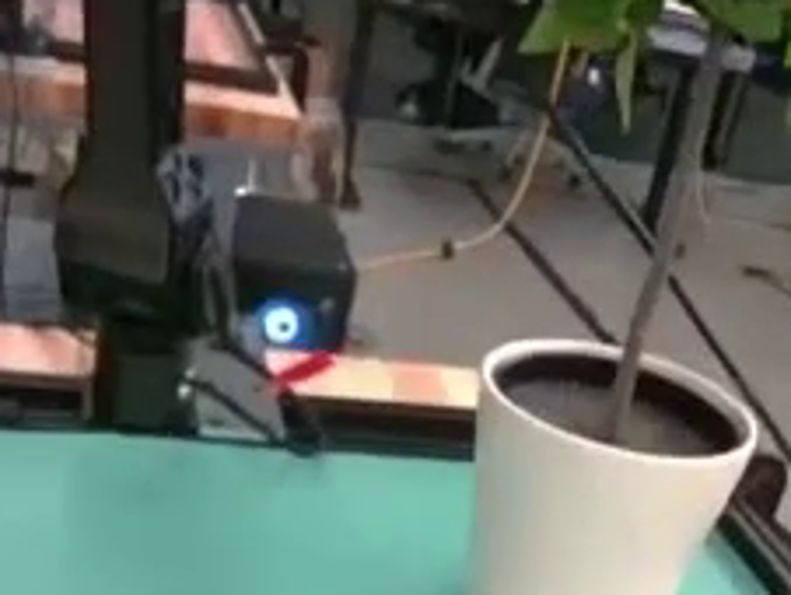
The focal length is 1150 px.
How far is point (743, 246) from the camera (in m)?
4.706
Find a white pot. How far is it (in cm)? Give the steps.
Position in the image: (593, 516)
Opposite edges: (474, 508), (715, 521)
Size in the image = √((715 - 474)² + (521 - 508)²) = 241 px
Physical size ≈ 11.2 cm
Distance = focal length × physical size / size in the image = 1150 × 11.2 / 241 = 53.4 cm
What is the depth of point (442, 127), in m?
4.779
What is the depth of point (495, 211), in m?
4.316
